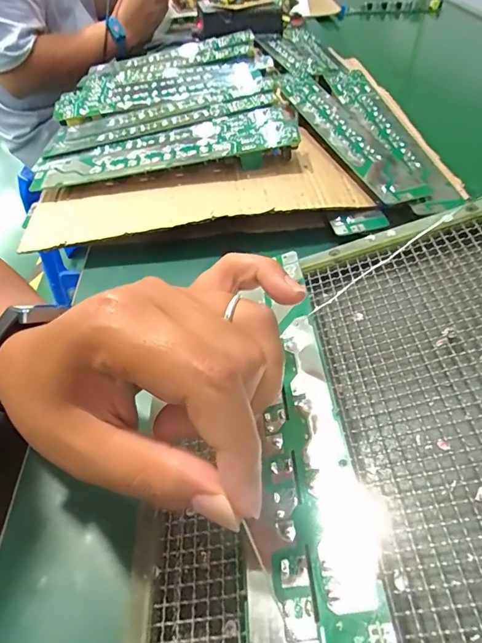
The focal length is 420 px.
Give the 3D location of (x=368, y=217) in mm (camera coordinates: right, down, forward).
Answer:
(110, -89, 360)

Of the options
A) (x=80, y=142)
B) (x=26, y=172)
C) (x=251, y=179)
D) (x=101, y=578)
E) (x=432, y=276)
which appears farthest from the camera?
(x=26, y=172)

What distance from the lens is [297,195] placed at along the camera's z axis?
38.0 cm

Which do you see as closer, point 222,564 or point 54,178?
point 222,564

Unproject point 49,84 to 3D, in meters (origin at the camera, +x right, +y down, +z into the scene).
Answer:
(-0.384, -0.475, 0.837)

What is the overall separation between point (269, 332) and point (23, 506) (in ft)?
0.595

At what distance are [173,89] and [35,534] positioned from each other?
1.711ft

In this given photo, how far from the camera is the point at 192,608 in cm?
17.0

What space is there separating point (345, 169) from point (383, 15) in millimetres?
786

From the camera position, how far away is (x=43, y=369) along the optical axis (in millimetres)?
154

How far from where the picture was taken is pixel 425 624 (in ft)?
0.466

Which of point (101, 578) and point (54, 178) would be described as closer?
point (101, 578)

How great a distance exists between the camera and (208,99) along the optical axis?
0.505 m

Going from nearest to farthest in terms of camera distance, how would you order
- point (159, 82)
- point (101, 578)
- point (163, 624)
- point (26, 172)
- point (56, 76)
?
point (163, 624) → point (101, 578) → point (159, 82) → point (56, 76) → point (26, 172)

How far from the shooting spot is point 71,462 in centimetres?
15.3

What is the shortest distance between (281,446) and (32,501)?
15.3 centimetres

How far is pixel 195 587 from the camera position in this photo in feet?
0.576

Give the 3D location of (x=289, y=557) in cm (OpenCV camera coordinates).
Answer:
(1.7, 8.4, 14.9)

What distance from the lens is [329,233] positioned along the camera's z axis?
38.2cm

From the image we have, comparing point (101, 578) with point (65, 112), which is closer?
point (101, 578)

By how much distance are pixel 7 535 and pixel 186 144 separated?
1.200ft

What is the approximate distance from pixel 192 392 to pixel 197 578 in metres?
0.102

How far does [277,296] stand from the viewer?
0.598 ft
